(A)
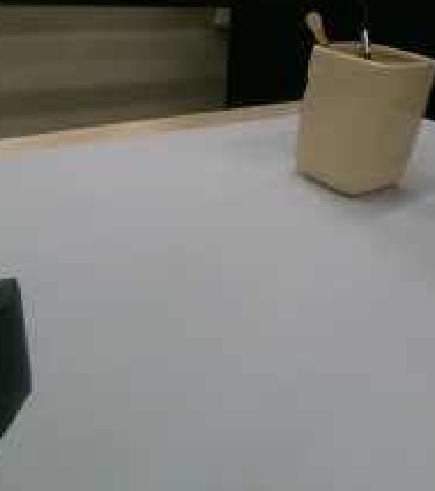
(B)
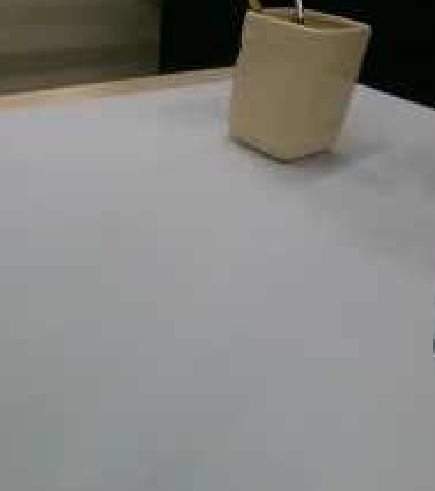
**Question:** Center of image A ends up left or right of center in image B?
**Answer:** Left.

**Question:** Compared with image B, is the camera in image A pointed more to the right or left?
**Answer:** Left.

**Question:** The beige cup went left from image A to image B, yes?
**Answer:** Yes.

